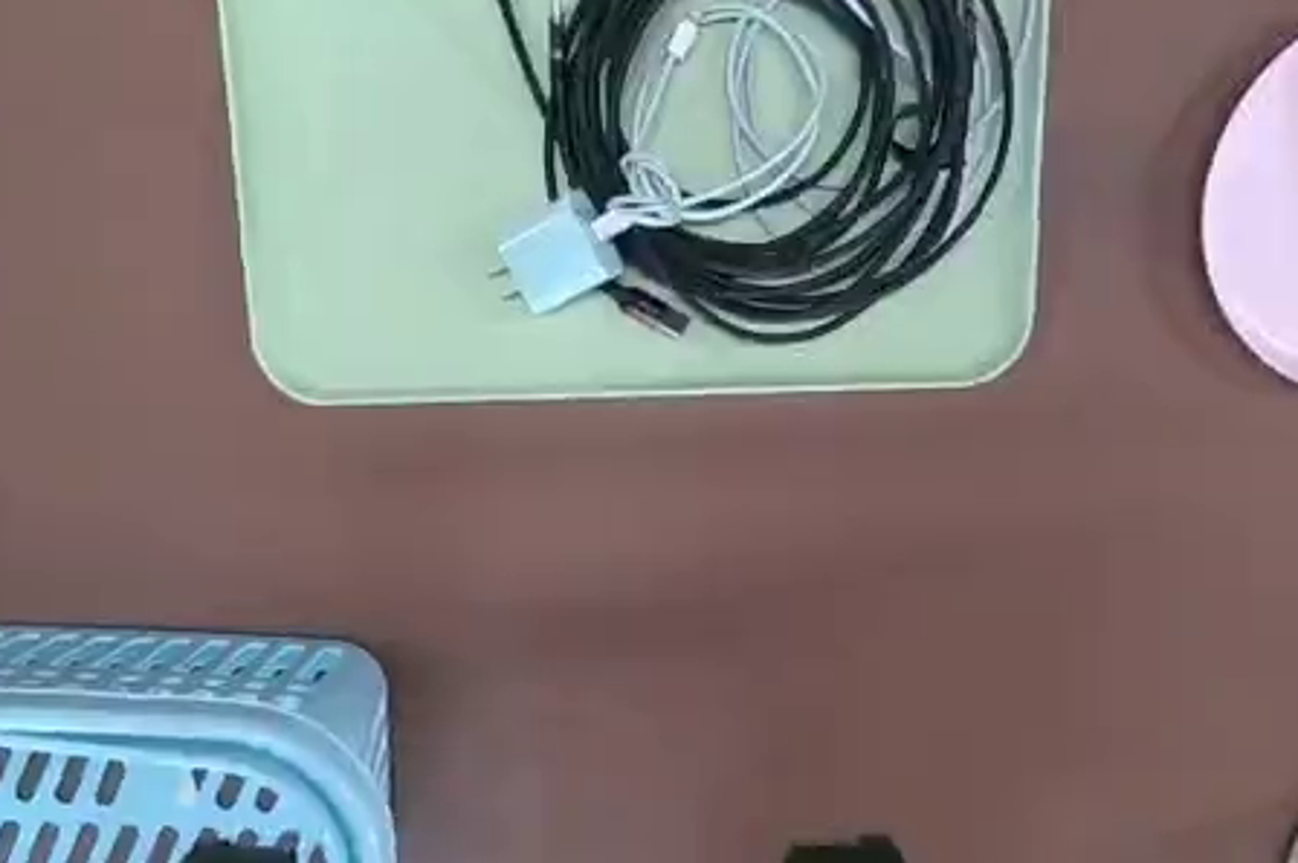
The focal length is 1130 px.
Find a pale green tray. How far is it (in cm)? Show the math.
Position in the image: (380, 149)
Edge pixels: (227, 104), (1044, 104)
Apparent size = 1044 - 227 = 817 px
Physical size ~ 38.3 cm
Depth = focal length * physical size / apparent size = 1130 * 38.3 / 817 = 53.0 cm
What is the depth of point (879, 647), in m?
0.588
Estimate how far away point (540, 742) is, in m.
0.600
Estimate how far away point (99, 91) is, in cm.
52.4
